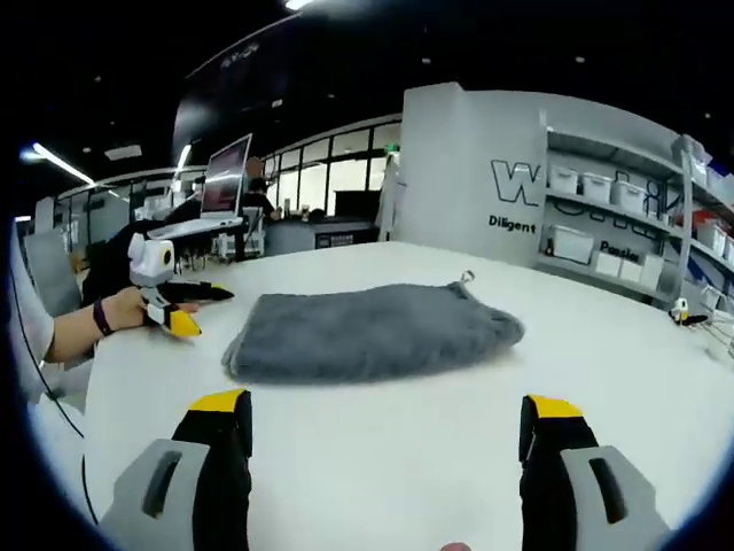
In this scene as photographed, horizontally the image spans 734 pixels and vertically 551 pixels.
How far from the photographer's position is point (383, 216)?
2.580 meters

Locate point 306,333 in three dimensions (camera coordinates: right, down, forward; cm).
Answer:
(-7.8, 5.1, 25.1)

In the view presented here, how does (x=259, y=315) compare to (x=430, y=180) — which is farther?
(x=430, y=180)

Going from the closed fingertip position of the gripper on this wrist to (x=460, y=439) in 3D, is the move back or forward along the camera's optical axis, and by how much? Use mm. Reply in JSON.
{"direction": "forward", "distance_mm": 30}

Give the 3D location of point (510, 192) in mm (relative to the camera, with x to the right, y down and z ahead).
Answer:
(1382, -982, 2148)

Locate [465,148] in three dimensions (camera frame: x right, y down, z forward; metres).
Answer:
(0.943, -1.508, 2.246)

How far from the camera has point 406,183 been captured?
8.761 ft

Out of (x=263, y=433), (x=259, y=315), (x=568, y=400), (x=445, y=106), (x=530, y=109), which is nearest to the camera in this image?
(x=263, y=433)

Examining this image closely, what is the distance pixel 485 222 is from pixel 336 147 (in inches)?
124.03

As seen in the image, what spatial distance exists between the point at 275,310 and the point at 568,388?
0.375 meters

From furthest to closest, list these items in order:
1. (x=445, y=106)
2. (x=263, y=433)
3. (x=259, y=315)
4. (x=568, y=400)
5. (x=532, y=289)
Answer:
(x=445, y=106)
(x=532, y=289)
(x=259, y=315)
(x=568, y=400)
(x=263, y=433)

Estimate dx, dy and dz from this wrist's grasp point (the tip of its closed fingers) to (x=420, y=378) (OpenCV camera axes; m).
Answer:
(0.031, 0.039, 0.108)

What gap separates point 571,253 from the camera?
161.8cm

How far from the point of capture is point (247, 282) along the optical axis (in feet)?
1.586

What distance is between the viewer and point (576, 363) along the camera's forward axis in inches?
9.59

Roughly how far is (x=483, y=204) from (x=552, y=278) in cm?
188.0

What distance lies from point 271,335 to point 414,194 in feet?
8.927

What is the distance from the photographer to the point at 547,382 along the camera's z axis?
0.705 ft

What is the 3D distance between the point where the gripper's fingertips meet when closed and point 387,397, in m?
0.091

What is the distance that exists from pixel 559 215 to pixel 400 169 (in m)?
1.861

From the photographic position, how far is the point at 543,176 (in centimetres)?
142.3

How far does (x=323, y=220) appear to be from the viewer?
7.912 ft

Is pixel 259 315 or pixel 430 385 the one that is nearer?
pixel 430 385

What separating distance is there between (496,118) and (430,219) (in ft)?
4.793

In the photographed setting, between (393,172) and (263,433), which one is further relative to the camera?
(393,172)

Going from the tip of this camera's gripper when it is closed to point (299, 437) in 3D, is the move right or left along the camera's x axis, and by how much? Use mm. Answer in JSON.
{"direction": "left", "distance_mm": 71}

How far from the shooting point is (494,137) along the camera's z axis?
6.757 ft
